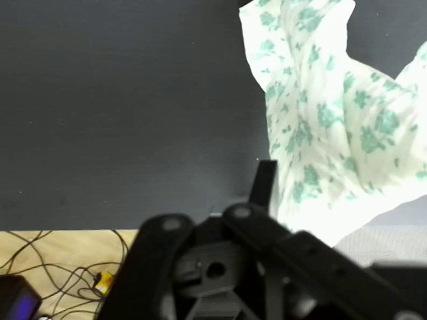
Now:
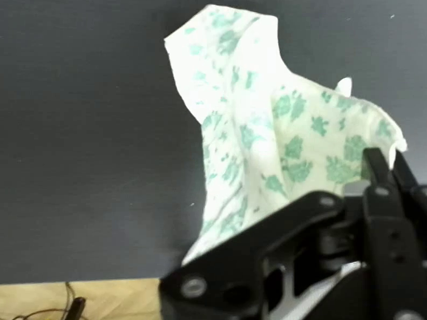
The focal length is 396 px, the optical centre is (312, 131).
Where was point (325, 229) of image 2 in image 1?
on the gripper
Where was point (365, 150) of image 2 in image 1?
moved
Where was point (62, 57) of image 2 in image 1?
[143, 14]
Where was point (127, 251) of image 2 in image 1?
[194, 203]
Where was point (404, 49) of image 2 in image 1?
out of view
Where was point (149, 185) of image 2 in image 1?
[217, 140]
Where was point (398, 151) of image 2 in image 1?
moved
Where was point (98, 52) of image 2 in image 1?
[176, 9]
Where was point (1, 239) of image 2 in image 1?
[84, 188]
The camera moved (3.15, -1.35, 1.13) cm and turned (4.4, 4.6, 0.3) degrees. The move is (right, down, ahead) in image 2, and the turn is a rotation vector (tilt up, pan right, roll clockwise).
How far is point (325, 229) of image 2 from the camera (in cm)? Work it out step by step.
In image 1: it moves with the camera, so can't triangulate
Depth by eye ≈ 11.5 cm
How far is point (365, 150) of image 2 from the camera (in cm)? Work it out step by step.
In image 1: it moved, so can't triangulate
Depth by eye ≈ 16.3 cm
